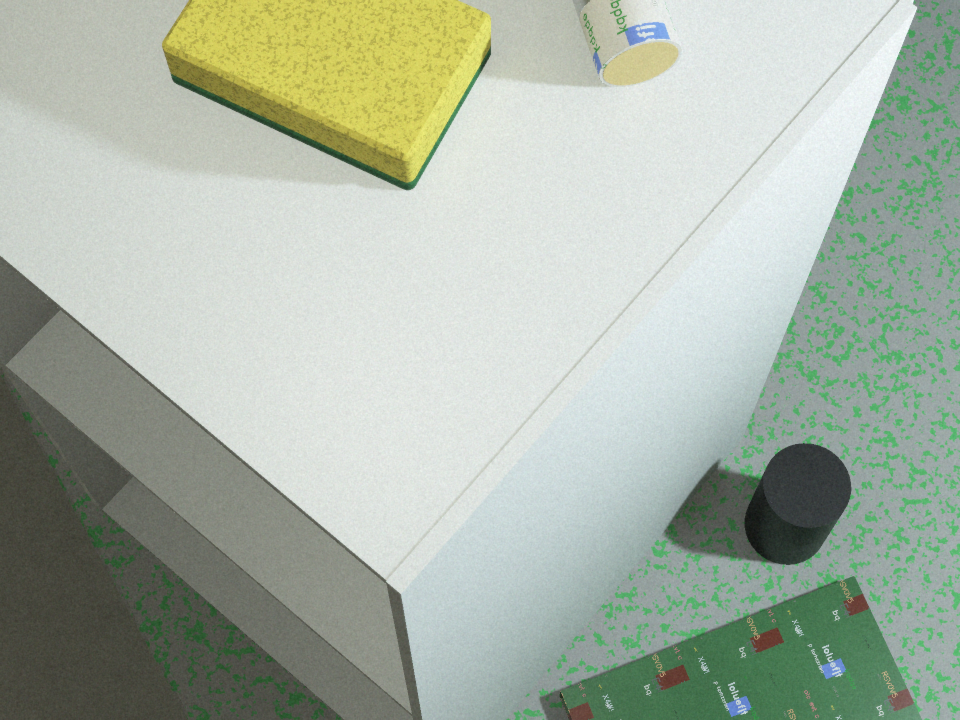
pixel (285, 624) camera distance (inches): 48
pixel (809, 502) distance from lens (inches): 46
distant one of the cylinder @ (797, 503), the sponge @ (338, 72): cylinder
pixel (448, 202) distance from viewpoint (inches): 29
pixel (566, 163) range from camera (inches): 29
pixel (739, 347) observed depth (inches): 38
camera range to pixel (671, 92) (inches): 29
